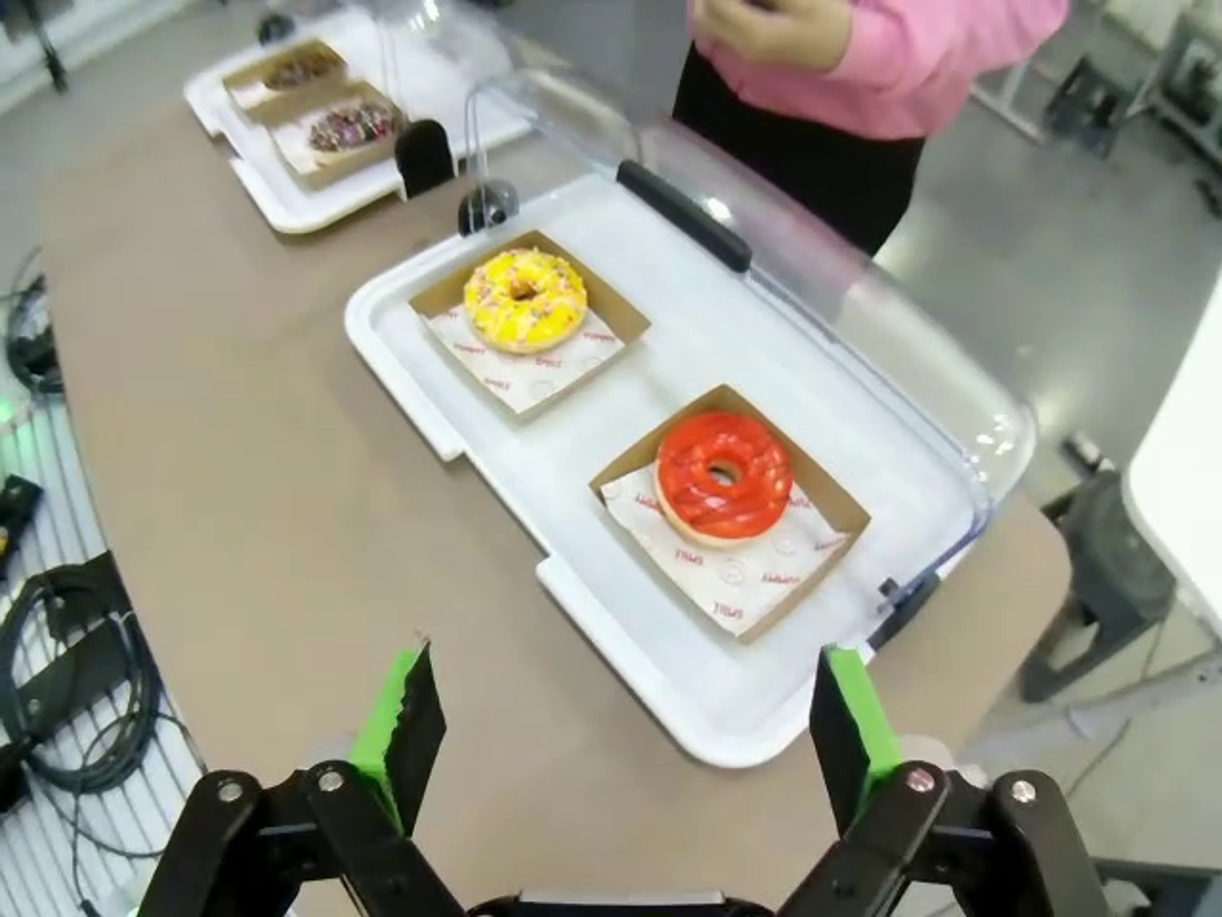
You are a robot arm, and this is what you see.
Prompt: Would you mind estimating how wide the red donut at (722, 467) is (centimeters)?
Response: For the red donut at (722, 467), the width is 9.1 cm.

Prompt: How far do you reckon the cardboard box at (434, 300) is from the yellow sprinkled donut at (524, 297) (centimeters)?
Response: The vector from the cardboard box at (434, 300) to the yellow sprinkled donut at (524, 297) has a length of 7.2 cm.

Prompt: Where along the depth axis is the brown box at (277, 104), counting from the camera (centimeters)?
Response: In camera coordinates, the brown box at (277, 104) has a depth of 66.6 cm.

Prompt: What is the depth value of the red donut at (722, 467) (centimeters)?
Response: The camera is separated from the red donut at (722, 467) by 45.8 cm.

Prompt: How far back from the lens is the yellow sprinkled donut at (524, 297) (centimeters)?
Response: The range from the camera to the yellow sprinkled donut at (524, 297) is 53.4 cm.

